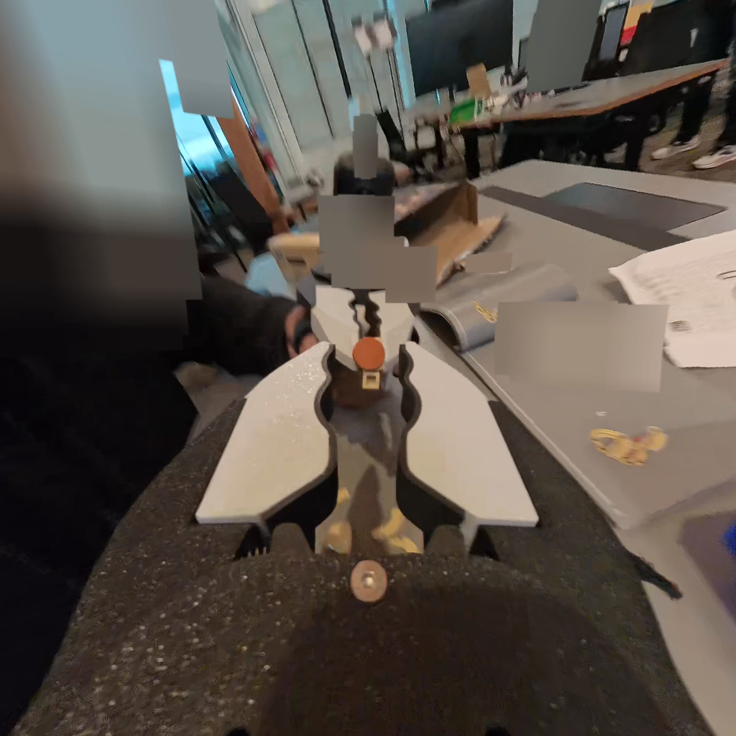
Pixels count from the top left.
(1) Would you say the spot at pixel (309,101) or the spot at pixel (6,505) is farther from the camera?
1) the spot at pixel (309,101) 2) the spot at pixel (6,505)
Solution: 1)
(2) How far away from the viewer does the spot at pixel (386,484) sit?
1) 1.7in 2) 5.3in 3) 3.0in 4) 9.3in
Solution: 4)
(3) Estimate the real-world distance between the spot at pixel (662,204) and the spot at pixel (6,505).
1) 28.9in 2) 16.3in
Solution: 1)
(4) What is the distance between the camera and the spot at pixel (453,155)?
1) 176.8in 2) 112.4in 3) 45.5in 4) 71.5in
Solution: 1)
